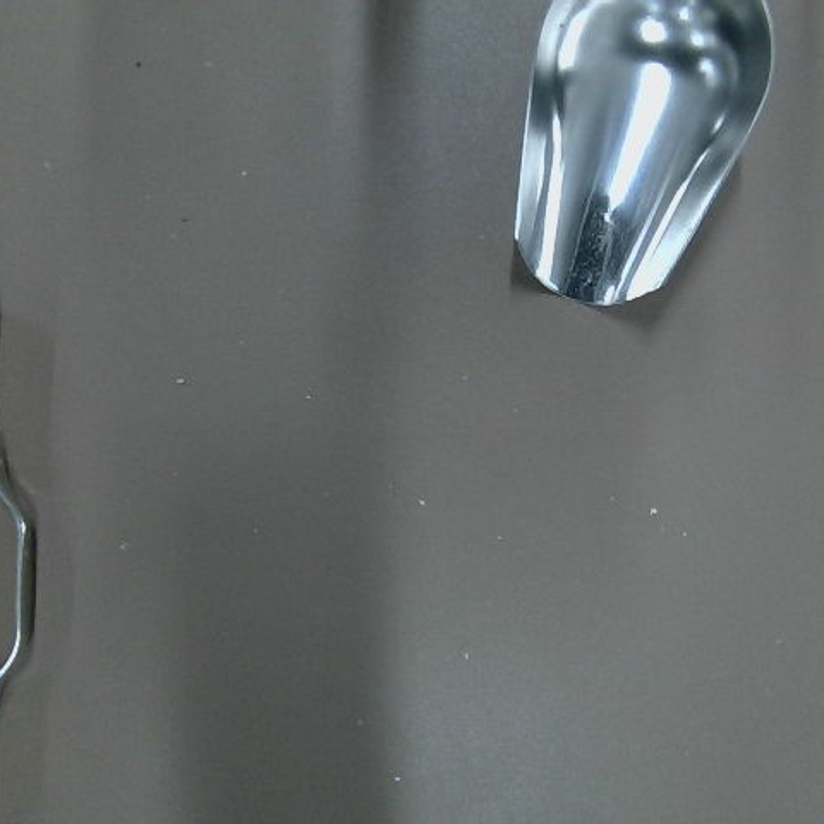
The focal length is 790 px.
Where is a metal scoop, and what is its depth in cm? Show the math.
Location: (636, 145)
Edges: (525, 132), (737, 160)
Size in pixels = sqrt((737 - 525)**2 + (160 - 132)**2) = 214 px
Real size ~ 9.2 cm
Depth = focal length * real size / size in pixels = 790 * 9.2 / 214 = 34.0 cm
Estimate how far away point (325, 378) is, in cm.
35.3
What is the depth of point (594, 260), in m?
0.348
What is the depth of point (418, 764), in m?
0.347
